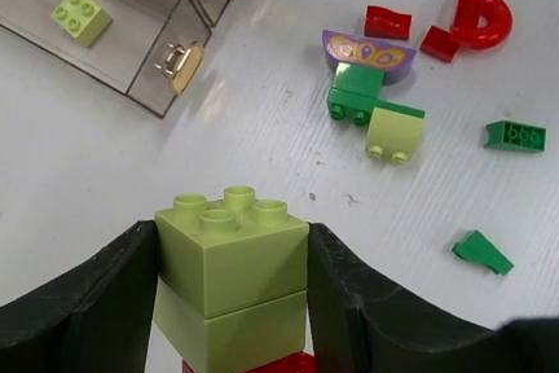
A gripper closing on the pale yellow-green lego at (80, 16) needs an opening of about 0.037 meters.
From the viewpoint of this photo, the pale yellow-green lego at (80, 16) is 0.393 meters away.
